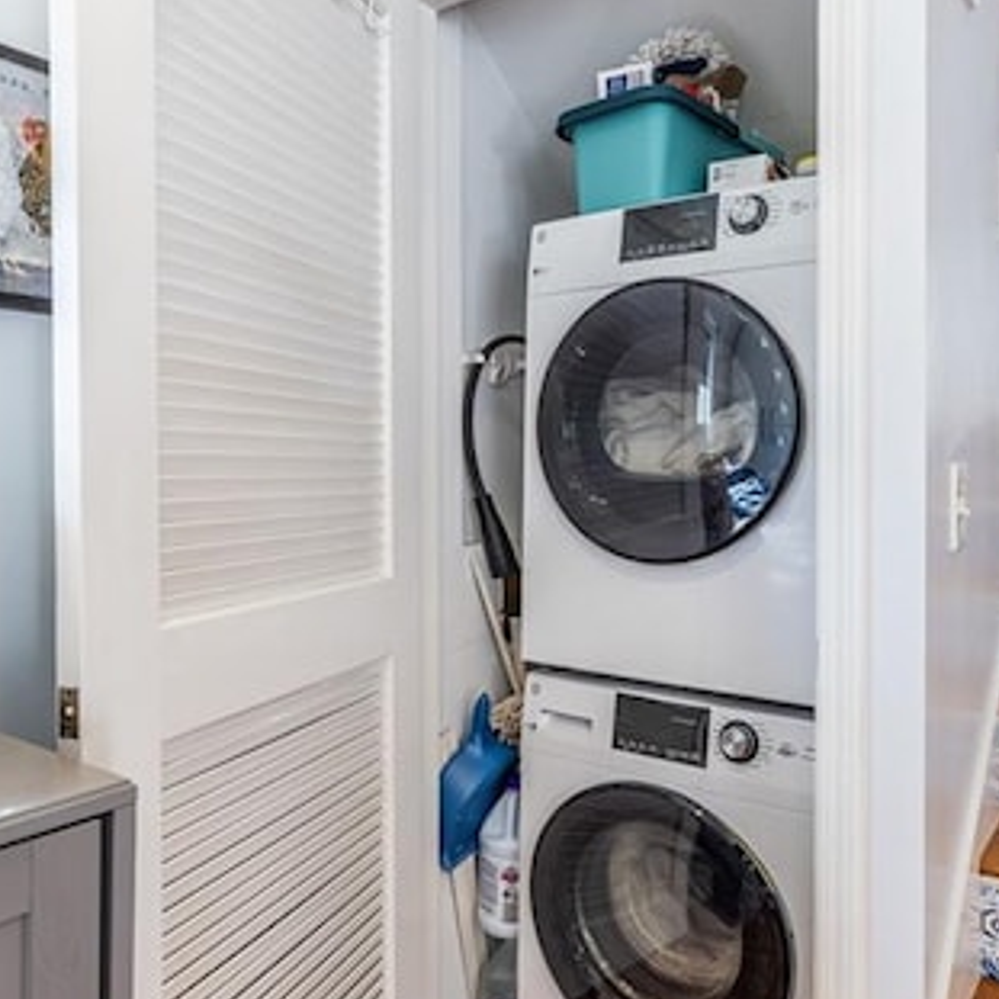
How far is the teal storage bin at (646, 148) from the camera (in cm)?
162.3
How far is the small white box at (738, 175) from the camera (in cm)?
153.1
